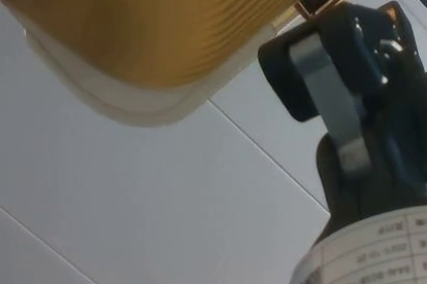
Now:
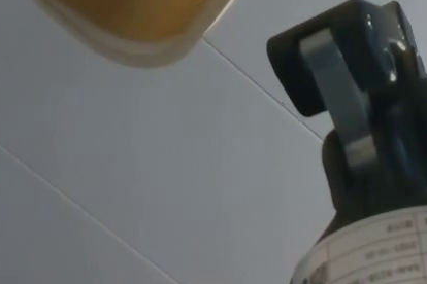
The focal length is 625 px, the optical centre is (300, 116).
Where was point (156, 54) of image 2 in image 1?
[159, 108]
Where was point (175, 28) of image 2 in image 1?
[180, 83]
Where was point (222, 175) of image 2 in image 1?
[162, 182]
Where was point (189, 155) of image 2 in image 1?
[129, 160]
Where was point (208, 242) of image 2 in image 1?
[143, 249]
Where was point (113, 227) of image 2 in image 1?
[43, 229]
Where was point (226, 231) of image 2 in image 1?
[162, 238]
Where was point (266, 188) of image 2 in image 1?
[206, 198]
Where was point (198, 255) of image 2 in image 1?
[131, 262]
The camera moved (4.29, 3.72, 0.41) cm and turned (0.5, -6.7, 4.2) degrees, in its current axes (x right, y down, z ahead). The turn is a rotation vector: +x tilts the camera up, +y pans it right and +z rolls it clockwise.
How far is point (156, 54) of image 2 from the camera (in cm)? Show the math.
Match in image 1: (159, 108)
Lens distortion: small
Without the rotation = (159, 108) rotated by (-0.5, 6.7, -4.2) degrees = (234, 121)
Parallax in x = 234 - 156 = 78 px
Pixels from centre = 234 - 300 = -66 px
Depth = (focal length × move right - pixels from centre × move ahead) / parallax = (625 × 4.29 - (-66) × 0.41) / 78 = (2681.25 - (-27.06)) / 78 = 2708.31 / 78 = 34.7 cm
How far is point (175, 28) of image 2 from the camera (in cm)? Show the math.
Match in image 1: (180, 83)
Lens distortion: small
Without the rotation = (180, 83) rotated by (-0.5, 6.7, -4.2) degrees = (253, 95)
Parallax in x = 253 - 175 = 78 px
Pixels from centre = 253 - 300 = -47 px
Depth = (focal length × move right - pixels from centre × move ahead) / parallax = (625 × 4.29 - (-47) × 0.41) / 78 = (2681.25 - (-19.27)) / 78 = 2700.52 / 78 = 34.6 cm
